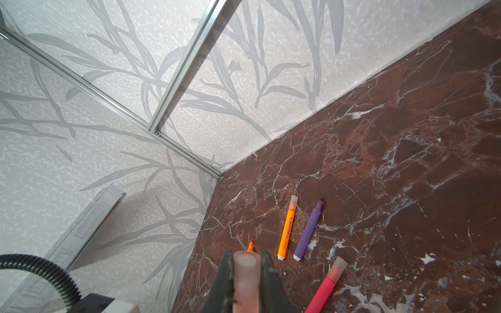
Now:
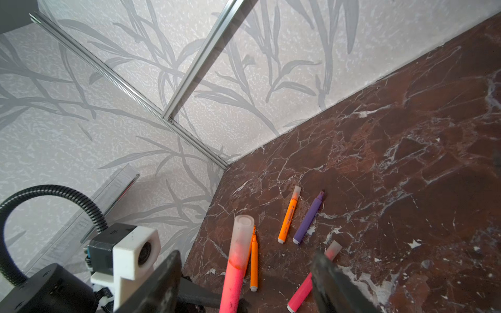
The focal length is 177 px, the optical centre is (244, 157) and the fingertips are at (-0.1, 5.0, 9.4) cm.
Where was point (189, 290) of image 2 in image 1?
out of view
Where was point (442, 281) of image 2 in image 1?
[465, 303]
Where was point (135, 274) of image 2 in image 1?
out of view
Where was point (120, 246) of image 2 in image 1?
out of view
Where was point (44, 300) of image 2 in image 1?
out of view
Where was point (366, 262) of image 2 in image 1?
[376, 281]
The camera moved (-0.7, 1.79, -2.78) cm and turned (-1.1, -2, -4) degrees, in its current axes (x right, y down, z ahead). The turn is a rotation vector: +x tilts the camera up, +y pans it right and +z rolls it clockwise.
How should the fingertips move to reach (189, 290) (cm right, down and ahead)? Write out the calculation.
In image 1: out of view, so can't triangulate
Depth ≈ 17.6 cm
Right of the camera ≈ -5.4 cm
Down from the camera ≈ 12.4 cm
From the fingertips = (right, down, depth) - fingertips = (-5.4, 12.4, 17.6) - (-0.1, 5.0, 9.4) = (-5.3, 7.4, 8.2) cm
If I closed now, would that point be between the fingertips? no
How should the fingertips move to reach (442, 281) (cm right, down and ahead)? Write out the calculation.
In image 1: (465, 303)
Lens distortion: small
Without the rotation = (465, 303) rotated by (1.1, 2, 4) degrees = (466, 319)
Disparity in y = 319 - 281 = 38 px
Pixels from centre = 319 - 157 = 162 px
Depth = (focal length * move down - pixels from centre * move ahead) / disparity = (177 * 1.79 - 162 * (-2.78)) / 38 = (316.83 - (-450.36)) / 38 = 767.19 / 38 = 20.2 cm
Right of the camera ≈ 22.9 cm
Down from the camera ≈ 13.2 cm
From the fingertips = (right, down, depth) - fingertips = (22.9, 13.2, 20.2) - (-0.1, 5.0, 9.4) = (23.0, 8.2, 10.8) cm
If I closed now, would that point be between the fingertips? no
